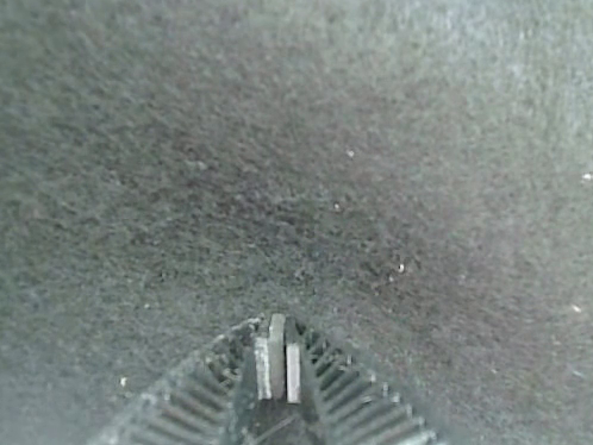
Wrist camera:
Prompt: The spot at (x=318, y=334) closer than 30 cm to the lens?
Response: yes

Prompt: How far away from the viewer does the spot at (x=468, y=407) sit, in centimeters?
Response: roughly 15.0 cm

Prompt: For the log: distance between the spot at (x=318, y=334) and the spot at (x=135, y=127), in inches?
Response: roughly 2.7 in

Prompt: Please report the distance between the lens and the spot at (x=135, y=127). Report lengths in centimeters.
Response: roughly 13.2 cm

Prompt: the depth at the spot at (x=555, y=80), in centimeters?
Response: roughly 12.4 cm

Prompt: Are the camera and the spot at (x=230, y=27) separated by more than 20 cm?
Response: no

